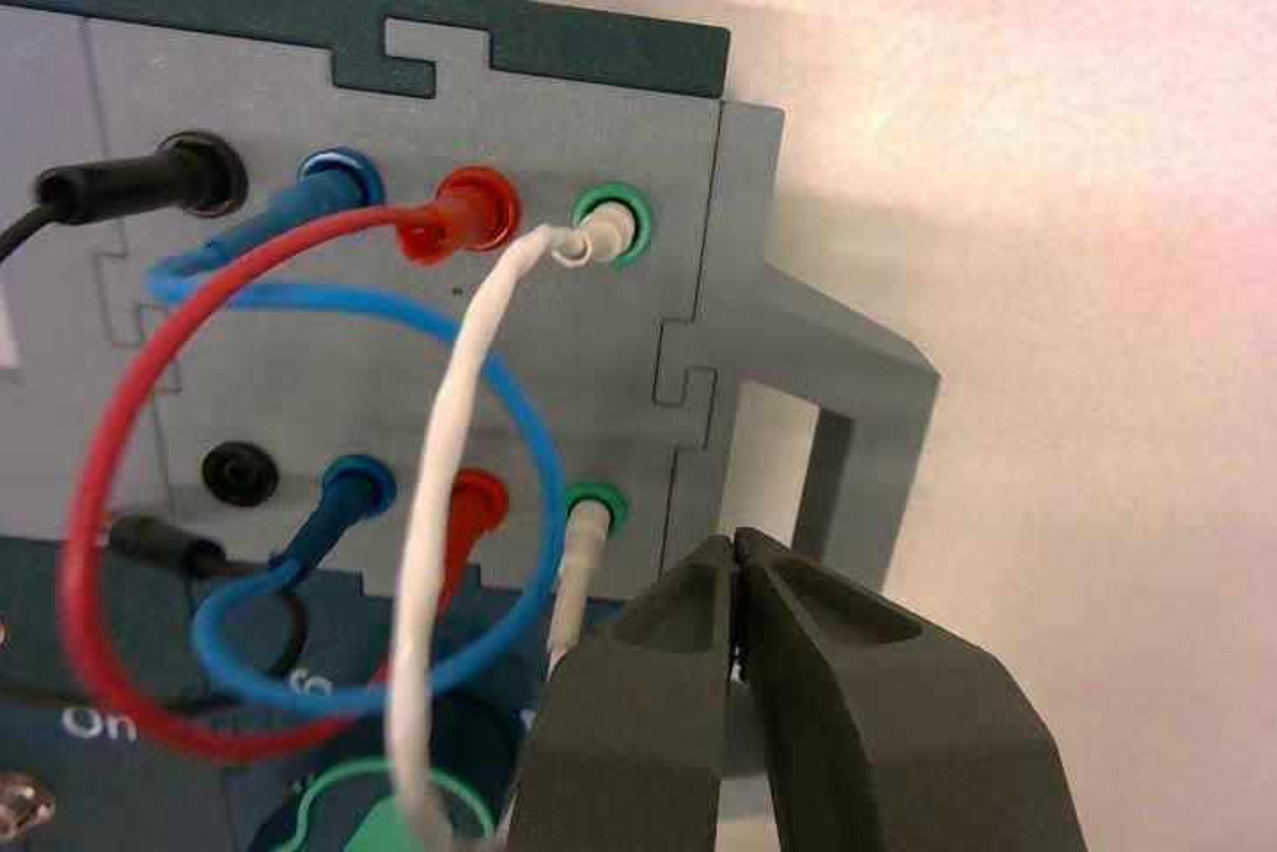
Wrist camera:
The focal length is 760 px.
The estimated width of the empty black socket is 1.5 cm.
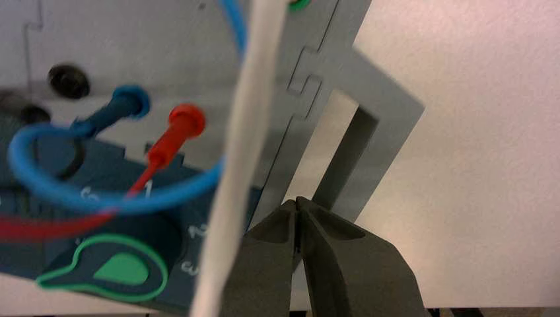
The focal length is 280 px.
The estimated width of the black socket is 1.7 cm.
